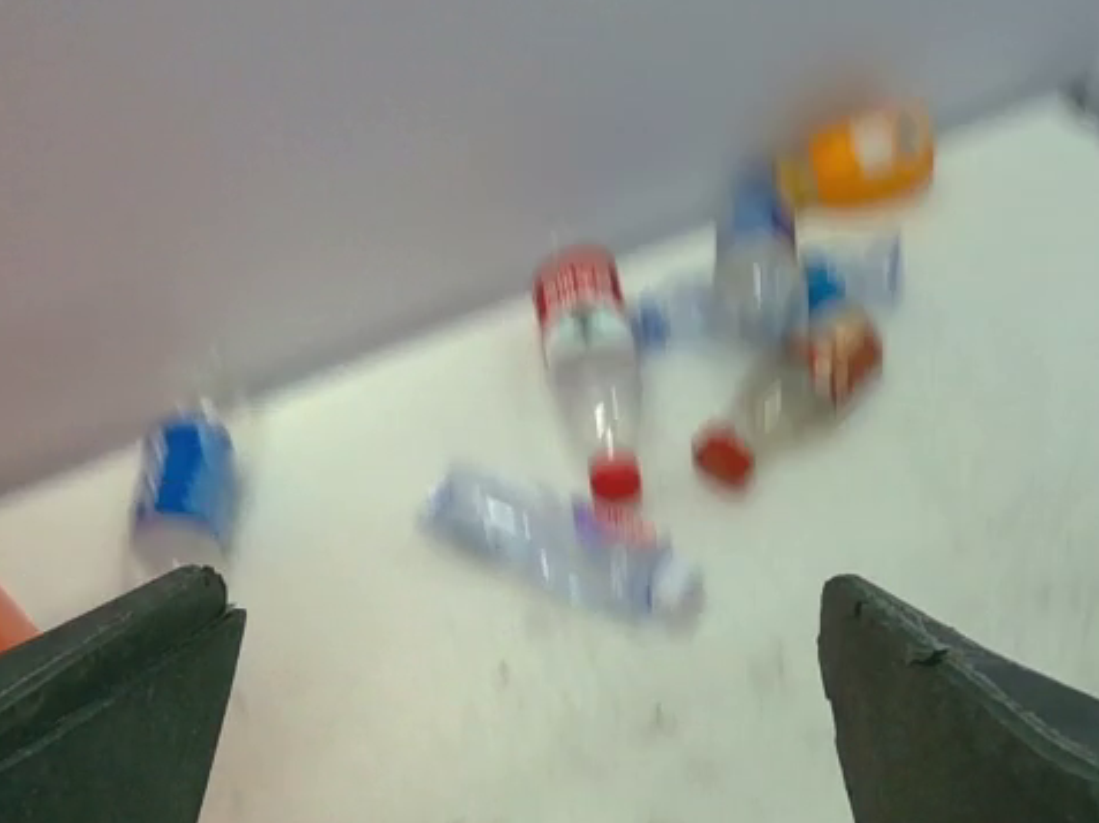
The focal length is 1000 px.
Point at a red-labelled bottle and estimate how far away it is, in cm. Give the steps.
Position in the image: (590, 349)
Opposite edges: (551, 385), (638, 365)
Apparent size = sqrt((638 - 551)^2 + (385 - 365)^2) = 89 px
True size: about 6.0 cm
Distance = focal length * true size / apparent size = 1000 * 6.0 / 89 = 67.4 cm
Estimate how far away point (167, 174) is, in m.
0.587
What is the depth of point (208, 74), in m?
0.556
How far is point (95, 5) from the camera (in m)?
0.508
